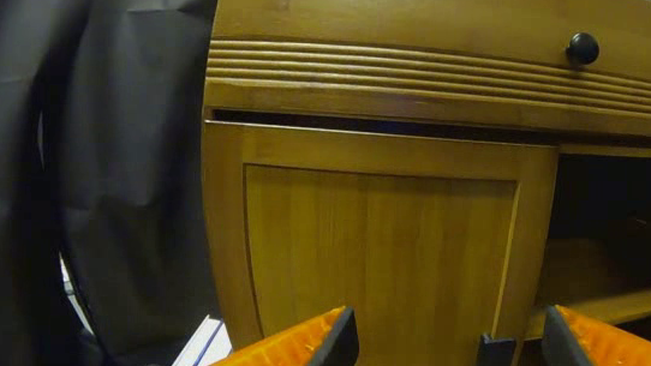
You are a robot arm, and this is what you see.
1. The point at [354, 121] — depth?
~0.263 metres
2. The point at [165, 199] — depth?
~0.623 metres
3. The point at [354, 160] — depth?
~0.263 metres
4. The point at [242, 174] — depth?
~0.273 metres
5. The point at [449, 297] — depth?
~0.292 metres
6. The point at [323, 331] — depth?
~0.143 metres
